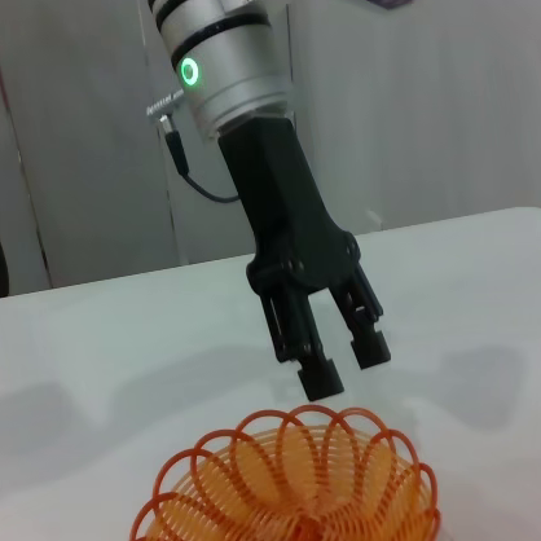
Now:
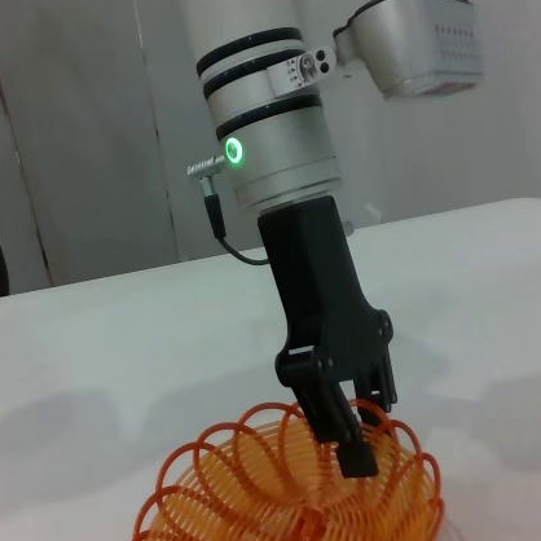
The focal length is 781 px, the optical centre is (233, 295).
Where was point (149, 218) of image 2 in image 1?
[149, 219]
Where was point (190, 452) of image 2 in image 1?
[188, 458]
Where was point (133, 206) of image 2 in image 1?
[134, 207]
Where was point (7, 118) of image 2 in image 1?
[9, 117]
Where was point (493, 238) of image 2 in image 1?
[493, 247]
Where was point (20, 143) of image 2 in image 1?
[21, 142]
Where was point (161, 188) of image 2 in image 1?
[161, 189]
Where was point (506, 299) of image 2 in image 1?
[505, 308]
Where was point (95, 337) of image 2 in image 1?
[93, 339]
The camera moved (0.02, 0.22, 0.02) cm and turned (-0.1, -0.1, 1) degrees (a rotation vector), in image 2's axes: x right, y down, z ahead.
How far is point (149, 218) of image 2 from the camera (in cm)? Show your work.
Match in image 1: (149, 219)
Lens distortion: small
Corrected for the turn = (149, 219) rotated by (0.1, 0.1, -1) degrees = (149, 219)
Shift in y = 219 - 218 = 1 px, too small to triangulate
Depth by eye ≈ 187.1 cm
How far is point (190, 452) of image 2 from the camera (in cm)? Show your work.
Match in image 1: (188, 458)
Lens distortion: small
Corrected for the turn = (188, 458) rotated by (0.1, 0.1, -1) degrees = (192, 457)
Shift in y = 457 - 452 = 5 px, too small to triangulate
Depth by eye ≈ 48.6 cm
